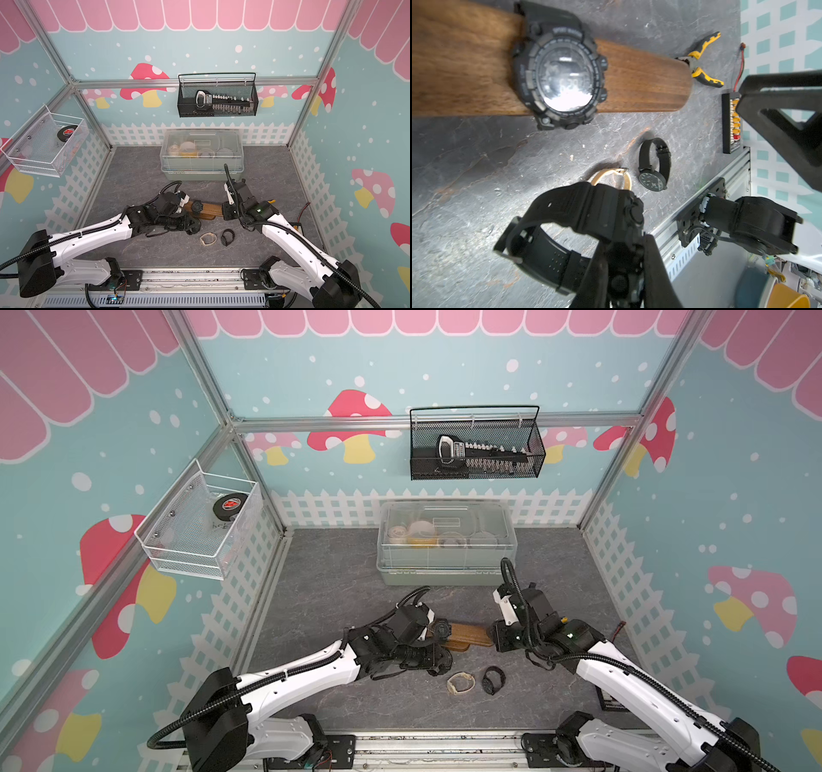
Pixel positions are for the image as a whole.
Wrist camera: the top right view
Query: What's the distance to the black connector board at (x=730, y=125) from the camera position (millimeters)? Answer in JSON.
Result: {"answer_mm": 426}
